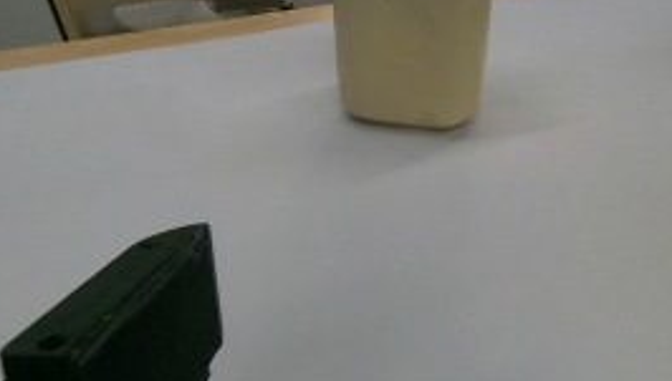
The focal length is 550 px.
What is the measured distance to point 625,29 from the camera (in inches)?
17.44

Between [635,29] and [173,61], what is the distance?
37.4cm

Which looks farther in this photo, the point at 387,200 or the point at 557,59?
the point at 557,59

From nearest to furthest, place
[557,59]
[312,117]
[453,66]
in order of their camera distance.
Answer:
[453,66]
[312,117]
[557,59]

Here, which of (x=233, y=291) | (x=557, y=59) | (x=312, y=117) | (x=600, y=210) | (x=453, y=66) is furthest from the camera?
(x=557, y=59)

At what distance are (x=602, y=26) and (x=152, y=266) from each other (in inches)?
18.70

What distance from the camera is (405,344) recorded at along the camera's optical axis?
0.676ft

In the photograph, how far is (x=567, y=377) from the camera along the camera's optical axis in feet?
0.62

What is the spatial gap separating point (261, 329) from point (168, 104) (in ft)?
0.66

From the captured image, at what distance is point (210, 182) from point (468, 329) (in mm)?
157

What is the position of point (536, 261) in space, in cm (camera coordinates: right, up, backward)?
(9.0, -3.2, -23.6)

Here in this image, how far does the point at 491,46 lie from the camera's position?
1.390 ft

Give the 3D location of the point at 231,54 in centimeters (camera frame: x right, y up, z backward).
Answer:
(-7.6, 10.1, -42.5)

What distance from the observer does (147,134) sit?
33.8 cm

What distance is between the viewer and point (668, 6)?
0.48 metres

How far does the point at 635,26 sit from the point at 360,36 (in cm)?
29.6

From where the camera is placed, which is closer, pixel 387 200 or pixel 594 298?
pixel 594 298

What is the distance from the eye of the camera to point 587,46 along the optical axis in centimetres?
41.8

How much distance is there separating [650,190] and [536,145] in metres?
0.07

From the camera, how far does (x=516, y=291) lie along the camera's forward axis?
0.730 feet

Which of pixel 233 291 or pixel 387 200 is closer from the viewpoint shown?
pixel 233 291

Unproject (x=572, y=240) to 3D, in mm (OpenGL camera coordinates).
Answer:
(110, -24, -244)

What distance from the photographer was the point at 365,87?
31.1 cm
